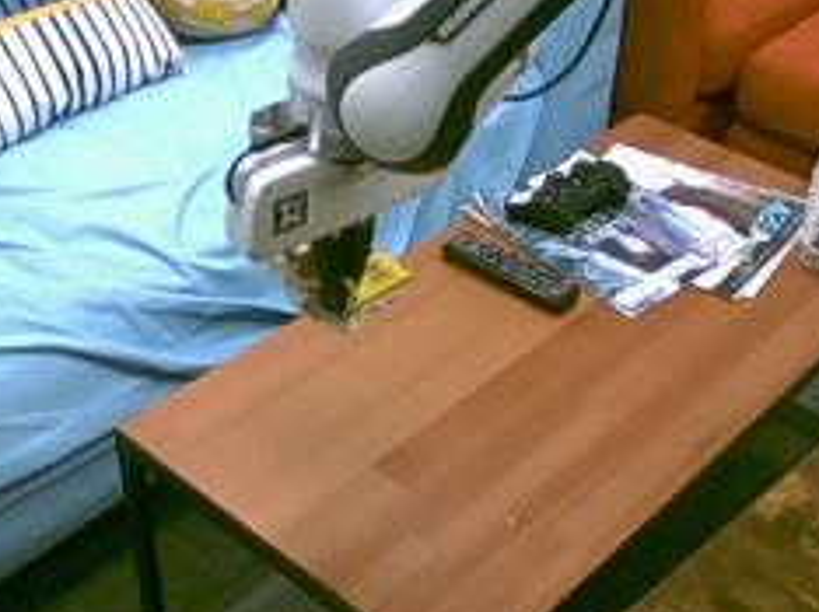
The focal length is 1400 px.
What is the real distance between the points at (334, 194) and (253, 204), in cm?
7.5
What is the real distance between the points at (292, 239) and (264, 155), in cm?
7.5
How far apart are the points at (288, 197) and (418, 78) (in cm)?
20.8
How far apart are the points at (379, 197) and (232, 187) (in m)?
0.136
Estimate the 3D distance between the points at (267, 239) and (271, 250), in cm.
1.1
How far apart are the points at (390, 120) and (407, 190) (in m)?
0.244
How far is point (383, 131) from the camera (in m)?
0.865
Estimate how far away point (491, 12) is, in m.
0.814
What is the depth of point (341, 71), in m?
0.875
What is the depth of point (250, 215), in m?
1.004
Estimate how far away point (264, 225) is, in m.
1.015
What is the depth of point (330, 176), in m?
1.040
